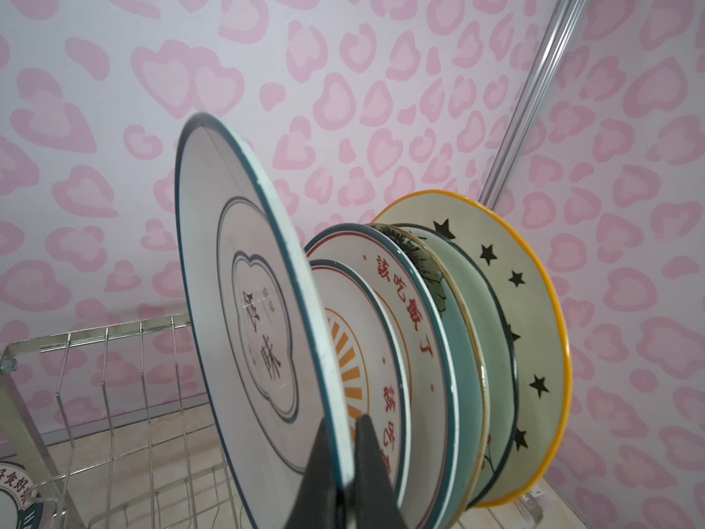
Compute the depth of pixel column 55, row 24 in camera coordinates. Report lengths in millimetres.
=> 285 millimetres.
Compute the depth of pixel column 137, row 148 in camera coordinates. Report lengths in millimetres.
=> 359 millimetres.
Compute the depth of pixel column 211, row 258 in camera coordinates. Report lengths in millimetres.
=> 170 millimetres.
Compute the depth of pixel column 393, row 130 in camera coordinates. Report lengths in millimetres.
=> 516 millimetres.
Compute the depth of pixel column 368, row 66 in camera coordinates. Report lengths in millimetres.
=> 448 millimetres.
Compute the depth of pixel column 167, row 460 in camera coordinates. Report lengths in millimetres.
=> 456 millimetres.
